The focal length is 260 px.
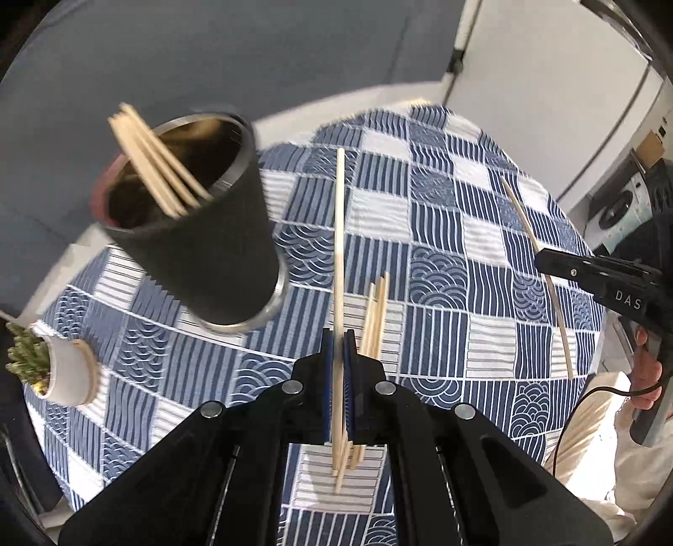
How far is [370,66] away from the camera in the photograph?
0.393 m

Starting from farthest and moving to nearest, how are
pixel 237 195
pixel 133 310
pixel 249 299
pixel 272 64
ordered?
pixel 272 64
pixel 133 310
pixel 249 299
pixel 237 195

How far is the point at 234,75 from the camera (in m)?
0.265

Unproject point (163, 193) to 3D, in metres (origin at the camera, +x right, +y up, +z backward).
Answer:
(-0.115, 0.054, -0.140)

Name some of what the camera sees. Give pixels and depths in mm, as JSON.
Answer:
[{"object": "blue-and-white patterned tablecloth", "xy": [484, 294], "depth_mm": 275}]

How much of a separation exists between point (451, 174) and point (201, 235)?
37.7 cm

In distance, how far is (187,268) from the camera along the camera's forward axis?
0.421 feet

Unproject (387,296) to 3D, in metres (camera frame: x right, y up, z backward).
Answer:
(0.053, -0.023, -0.266)

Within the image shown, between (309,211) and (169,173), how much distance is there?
0.602 feet

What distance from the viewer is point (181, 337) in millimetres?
225

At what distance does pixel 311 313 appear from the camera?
251mm

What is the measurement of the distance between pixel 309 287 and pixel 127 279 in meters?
0.230

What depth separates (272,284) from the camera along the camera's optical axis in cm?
23.0

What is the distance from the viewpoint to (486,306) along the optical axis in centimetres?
27.0

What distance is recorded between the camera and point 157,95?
8.19 inches

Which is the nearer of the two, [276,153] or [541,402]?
[541,402]

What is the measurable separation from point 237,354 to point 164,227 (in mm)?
164

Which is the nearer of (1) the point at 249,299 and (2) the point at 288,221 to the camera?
(1) the point at 249,299
